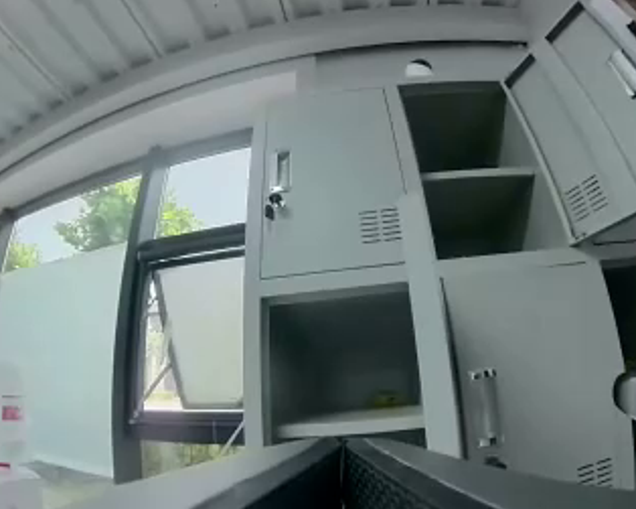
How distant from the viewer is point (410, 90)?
639 millimetres

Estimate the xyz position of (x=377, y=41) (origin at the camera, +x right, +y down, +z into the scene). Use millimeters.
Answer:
(274, -1061, 1358)

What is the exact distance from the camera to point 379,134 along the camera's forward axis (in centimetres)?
57.5

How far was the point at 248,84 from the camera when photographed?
4.801 feet

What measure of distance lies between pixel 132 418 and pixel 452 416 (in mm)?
1521

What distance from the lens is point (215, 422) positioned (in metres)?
1.11

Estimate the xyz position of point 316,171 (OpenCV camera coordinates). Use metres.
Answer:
(-0.003, -0.156, 0.570)

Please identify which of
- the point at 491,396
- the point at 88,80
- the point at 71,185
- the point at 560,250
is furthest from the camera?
the point at 71,185

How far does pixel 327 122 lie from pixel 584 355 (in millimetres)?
625

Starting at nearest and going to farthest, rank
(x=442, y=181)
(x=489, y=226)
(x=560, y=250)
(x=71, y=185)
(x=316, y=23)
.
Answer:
(x=560, y=250) < (x=442, y=181) < (x=489, y=226) < (x=316, y=23) < (x=71, y=185)

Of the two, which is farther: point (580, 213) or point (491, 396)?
point (580, 213)

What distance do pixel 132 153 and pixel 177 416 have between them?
1.59m

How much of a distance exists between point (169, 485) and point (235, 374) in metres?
1.47

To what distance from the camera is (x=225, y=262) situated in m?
1.54

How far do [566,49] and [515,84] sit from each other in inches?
5.60

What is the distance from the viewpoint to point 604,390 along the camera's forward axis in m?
0.32

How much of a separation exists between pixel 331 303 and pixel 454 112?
1.802 feet

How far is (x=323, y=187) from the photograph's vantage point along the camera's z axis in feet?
1.81

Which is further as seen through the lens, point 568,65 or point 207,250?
point 207,250

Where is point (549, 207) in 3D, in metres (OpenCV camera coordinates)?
(0.444, -0.100, 0.499)

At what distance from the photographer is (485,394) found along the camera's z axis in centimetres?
36.0

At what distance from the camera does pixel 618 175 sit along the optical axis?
348 millimetres

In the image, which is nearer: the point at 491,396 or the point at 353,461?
the point at 353,461
